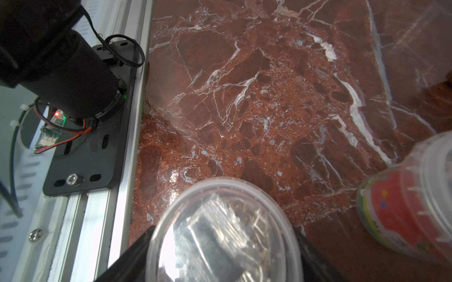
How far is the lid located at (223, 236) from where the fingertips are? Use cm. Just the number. 2.3
